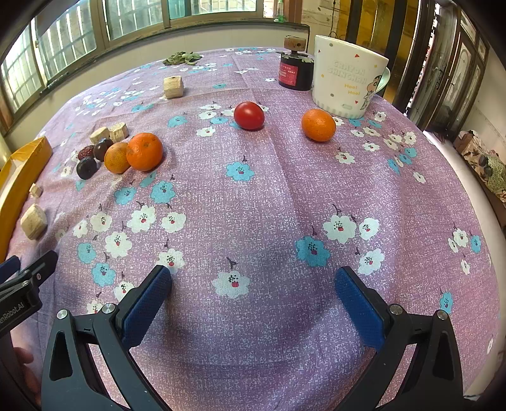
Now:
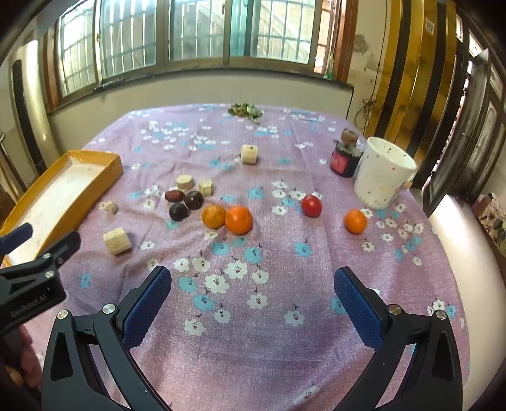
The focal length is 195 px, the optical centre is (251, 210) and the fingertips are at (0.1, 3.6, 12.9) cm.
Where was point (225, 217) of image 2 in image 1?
[126, 152]
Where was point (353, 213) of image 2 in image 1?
[311, 113]
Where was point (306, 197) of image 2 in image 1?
[239, 105]
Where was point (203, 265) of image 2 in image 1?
[103, 223]
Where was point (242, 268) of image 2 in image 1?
[149, 215]
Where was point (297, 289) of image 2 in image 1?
[232, 232]
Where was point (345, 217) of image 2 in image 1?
[302, 120]
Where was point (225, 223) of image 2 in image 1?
[127, 159]
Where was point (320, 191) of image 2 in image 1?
[265, 103]
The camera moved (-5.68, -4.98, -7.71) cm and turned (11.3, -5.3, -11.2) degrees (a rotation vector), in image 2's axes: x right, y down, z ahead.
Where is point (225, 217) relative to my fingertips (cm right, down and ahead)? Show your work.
Match in image 1: (126, 152)
Lens distortion: too large to triangulate
Estimated depth ≈ 24.1 cm
Right of the camera = (x - centre x) × depth / focal length = (225 - 251) × 24.1 / 195 = -3.2 cm
Down from the camera = (y - centre y) × depth / focal length = (217 - 210) × 24.1 / 195 = 0.9 cm
From the fingertips = (right, down, depth) - fingertips = (-3.2, 0.9, 24.1) - (0.1, 3.6, 12.9) = (-3.3, -2.7, 11.2) cm
Between the fingers? no
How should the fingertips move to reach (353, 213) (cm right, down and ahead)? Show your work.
Match in image 1: (311, 113)
Lens distortion: too large to triangulate
Estimated depth ≈ 24.9 cm
Right of the camera ≈ 14.4 cm
Down from the camera ≈ 0.4 cm
From the fingertips = (right, down, depth) - fingertips = (14.4, 0.4, 24.9) - (0.1, 3.6, 12.9) = (14.3, -3.2, 12.0) cm
Between the fingers? no
